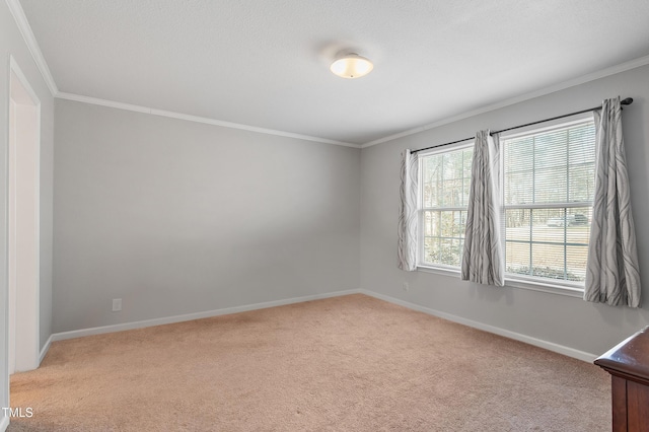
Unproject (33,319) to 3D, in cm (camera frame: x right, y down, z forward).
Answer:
(-228, 81, 265)

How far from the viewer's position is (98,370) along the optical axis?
2.65m

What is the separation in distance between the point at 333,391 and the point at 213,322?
2.03 m

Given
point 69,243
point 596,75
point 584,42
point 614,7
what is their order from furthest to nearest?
point 69,243 → point 596,75 → point 584,42 → point 614,7

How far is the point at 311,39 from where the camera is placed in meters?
2.32

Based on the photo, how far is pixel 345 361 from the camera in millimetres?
2854

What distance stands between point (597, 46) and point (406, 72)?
52.3 inches

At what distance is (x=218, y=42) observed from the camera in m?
2.36

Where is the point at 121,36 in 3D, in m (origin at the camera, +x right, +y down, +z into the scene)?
(-1.38, -1.22, 2.29)

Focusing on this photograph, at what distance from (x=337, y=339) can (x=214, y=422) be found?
1.61 metres

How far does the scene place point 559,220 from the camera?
10.4 feet

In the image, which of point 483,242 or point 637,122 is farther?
point 483,242

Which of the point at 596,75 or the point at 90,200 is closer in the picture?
the point at 596,75

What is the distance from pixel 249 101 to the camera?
139 inches

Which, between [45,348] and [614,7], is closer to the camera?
[614,7]

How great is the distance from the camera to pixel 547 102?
318 centimetres

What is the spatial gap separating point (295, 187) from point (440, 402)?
3332 millimetres

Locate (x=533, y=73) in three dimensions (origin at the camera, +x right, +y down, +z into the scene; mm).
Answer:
(1756, -1195, 2838)

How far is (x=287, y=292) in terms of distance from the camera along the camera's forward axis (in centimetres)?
477

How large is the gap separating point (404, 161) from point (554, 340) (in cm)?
260

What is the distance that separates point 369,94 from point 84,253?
10.8 feet

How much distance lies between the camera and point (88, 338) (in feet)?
11.0

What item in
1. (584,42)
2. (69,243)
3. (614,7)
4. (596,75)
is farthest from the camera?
(69,243)
